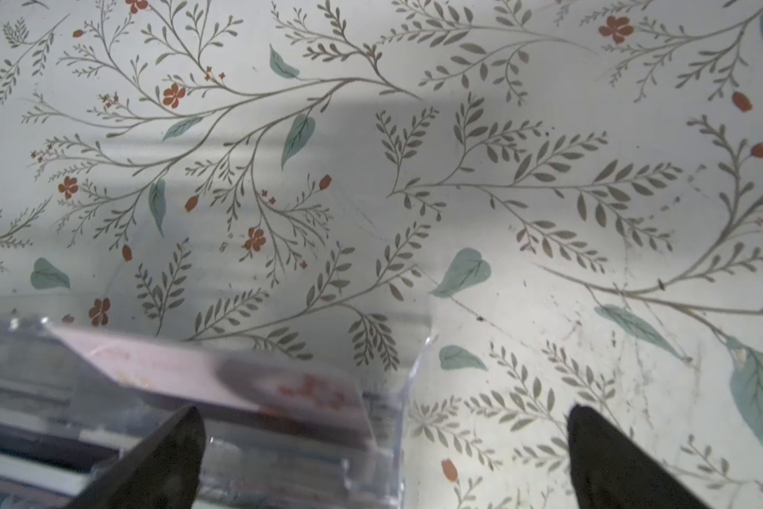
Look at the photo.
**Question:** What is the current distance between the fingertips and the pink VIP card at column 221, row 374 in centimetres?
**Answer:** 4.3

